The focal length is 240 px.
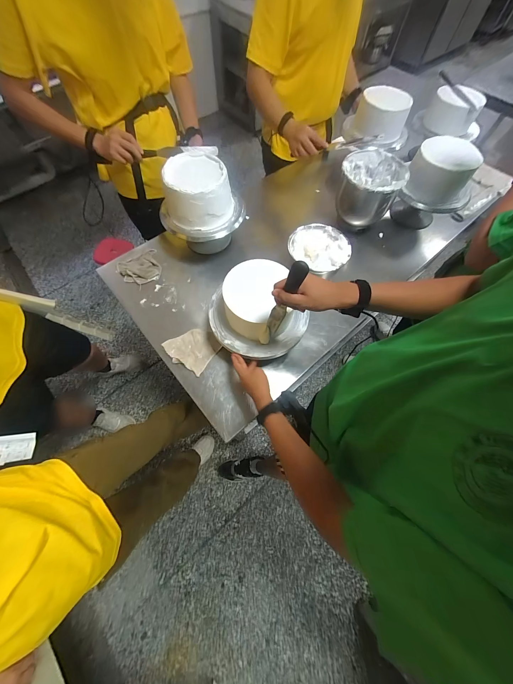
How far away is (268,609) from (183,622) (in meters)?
0.377

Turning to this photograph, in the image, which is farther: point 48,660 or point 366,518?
point 48,660

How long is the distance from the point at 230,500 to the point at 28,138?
2410 millimetres

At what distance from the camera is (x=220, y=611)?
108.1 centimetres

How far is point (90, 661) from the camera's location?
1061 mm

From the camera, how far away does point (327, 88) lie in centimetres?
104.6

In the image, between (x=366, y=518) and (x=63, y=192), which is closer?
(x=366, y=518)

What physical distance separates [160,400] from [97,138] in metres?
1.198

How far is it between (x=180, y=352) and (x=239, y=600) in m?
1.189

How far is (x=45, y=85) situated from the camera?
65.7 centimetres

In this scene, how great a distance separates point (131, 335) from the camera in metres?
1.599

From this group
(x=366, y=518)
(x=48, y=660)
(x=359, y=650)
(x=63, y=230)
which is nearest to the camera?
(x=366, y=518)

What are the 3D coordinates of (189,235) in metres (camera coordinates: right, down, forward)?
(-0.218, -0.344, 0.790)

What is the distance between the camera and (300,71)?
899 millimetres

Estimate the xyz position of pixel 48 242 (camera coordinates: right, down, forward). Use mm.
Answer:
(-1556, -748, 1824)

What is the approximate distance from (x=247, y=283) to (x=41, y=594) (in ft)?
2.539

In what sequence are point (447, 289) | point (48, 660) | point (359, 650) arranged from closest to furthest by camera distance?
point (447, 289), point (48, 660), point (359, 650)

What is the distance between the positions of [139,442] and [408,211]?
1.373 meters

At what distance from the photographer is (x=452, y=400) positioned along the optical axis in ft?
0.774

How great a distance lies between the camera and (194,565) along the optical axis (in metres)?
1.158

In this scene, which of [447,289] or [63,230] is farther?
[63,230]

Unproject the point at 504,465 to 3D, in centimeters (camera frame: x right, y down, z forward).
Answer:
(18.6, 9.3, 18.3)

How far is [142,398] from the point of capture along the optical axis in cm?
143.9
